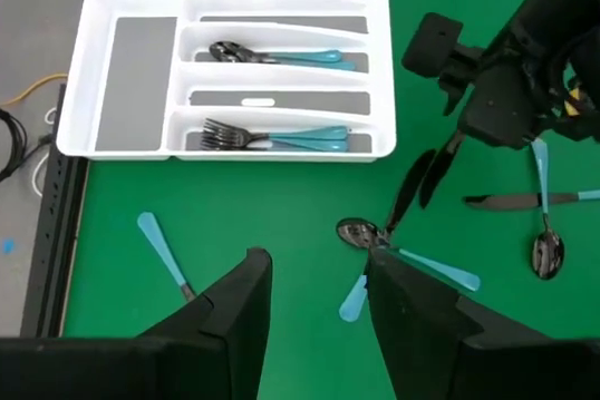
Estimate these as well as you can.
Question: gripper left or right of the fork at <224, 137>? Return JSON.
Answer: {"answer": "right"}

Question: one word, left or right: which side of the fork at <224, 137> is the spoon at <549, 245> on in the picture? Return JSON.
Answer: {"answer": "right"}

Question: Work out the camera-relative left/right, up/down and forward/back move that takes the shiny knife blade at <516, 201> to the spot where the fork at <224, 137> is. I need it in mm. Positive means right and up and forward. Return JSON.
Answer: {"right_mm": -347, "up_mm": 77, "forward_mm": 16}

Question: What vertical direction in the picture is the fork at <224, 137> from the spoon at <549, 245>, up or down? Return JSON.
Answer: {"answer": "up"}

